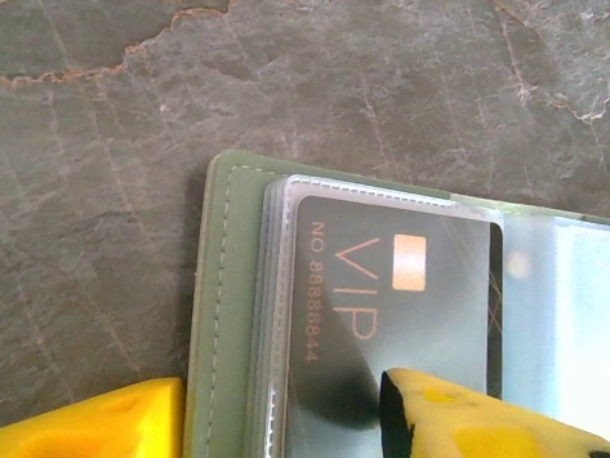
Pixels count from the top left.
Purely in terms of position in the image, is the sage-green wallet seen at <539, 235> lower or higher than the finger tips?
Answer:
higher
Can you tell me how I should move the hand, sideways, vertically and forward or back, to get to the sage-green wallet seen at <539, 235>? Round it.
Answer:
right by 2 in / up by 1 in / forward by 1 in
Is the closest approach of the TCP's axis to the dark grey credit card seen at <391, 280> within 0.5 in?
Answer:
nope
